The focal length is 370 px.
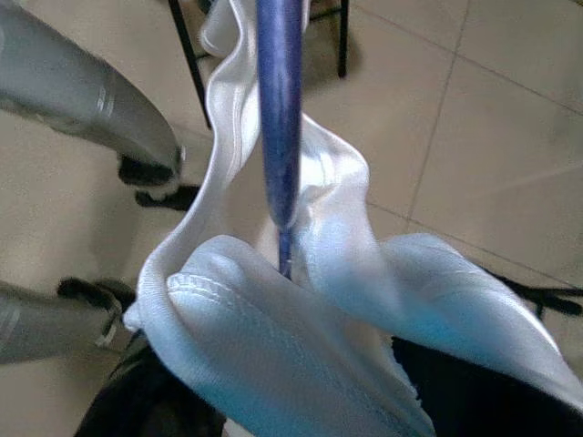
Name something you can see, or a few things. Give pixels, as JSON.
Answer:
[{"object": "purple hanger", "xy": [280, 100]}]

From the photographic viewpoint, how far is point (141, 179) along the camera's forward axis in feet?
1.902

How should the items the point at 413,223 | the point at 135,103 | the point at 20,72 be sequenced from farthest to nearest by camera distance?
the point at 413,223, the point at 135,103, the point at 20,72

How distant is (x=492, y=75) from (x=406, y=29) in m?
0.295

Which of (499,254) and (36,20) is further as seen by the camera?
(499,254)

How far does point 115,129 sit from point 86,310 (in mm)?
295

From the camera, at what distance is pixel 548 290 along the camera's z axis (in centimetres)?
90.1

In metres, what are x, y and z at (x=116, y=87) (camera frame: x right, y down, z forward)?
(-0.221, -0.158, 0.446)

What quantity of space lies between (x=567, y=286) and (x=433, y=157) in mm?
525

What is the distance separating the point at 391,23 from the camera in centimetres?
107.3

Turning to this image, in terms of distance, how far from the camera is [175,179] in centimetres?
63.9

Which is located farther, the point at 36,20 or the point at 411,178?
the point at 411,178

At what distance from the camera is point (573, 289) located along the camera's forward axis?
32.71 inches

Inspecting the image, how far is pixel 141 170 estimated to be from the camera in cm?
57.2

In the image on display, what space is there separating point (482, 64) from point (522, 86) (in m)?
0.142

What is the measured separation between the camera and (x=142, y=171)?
0.574 meters

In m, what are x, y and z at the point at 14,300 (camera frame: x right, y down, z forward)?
(-0.322, 0.099, 0.412)

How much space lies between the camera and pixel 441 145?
102.7 cm
